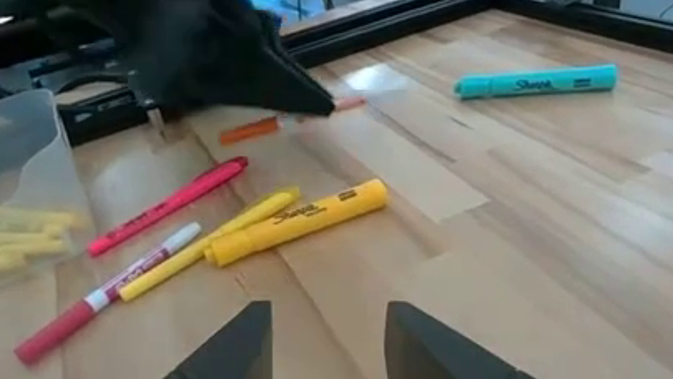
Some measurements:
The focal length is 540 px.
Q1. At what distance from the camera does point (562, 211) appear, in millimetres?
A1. ~332 millimetres

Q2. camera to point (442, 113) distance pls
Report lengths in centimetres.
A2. ~46.2 centimetres

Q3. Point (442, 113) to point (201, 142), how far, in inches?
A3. ~8.3 inches

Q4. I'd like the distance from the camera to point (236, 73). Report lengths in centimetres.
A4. ~34.0 centimetres

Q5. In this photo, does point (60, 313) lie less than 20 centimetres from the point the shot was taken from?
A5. no

